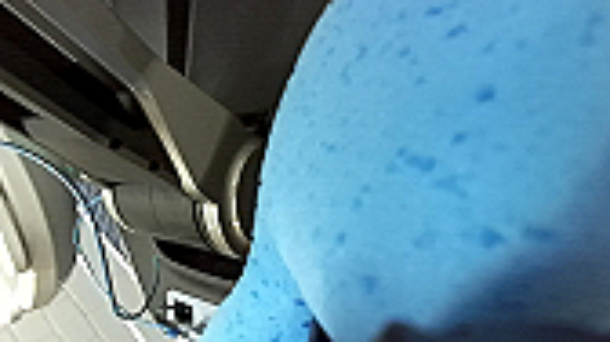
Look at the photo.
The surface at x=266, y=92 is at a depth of 38.6 centimetres.
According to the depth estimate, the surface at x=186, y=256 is 42.6 centimetres from the camera.
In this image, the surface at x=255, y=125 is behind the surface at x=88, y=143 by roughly 14.7 centimetres.
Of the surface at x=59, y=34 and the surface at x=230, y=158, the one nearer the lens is the surface at x=59, y=34.
